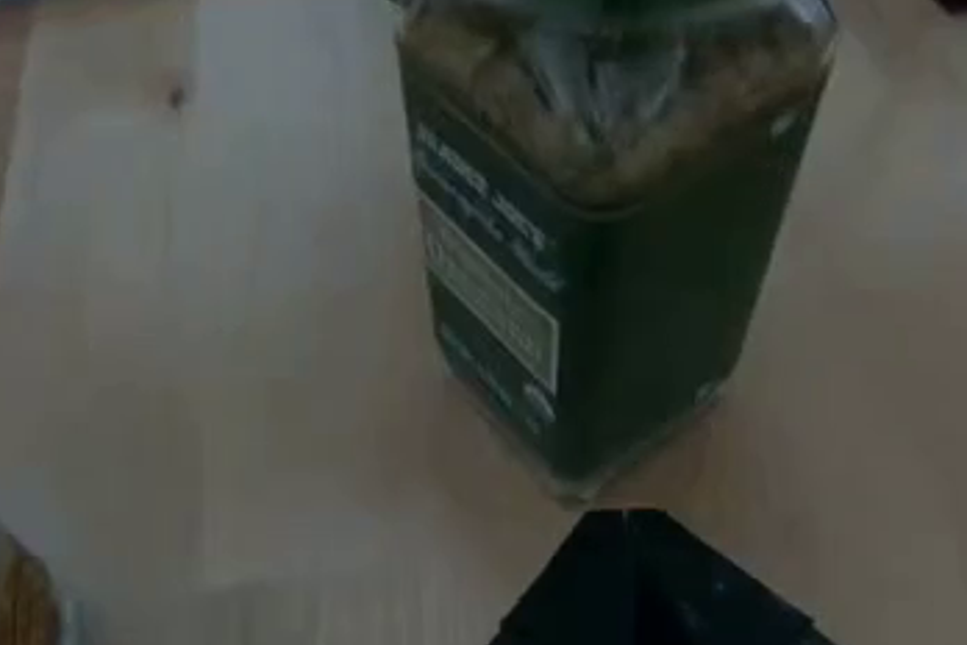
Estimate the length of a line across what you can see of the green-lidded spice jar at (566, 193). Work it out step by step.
Physical span: about 5.2 cm
Edge pixels: (420, 193), (790, 193)
Apparent span = 790 - 420 = 370 px
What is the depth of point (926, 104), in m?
0.227
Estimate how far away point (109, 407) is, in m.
0.173
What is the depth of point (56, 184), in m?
0.206
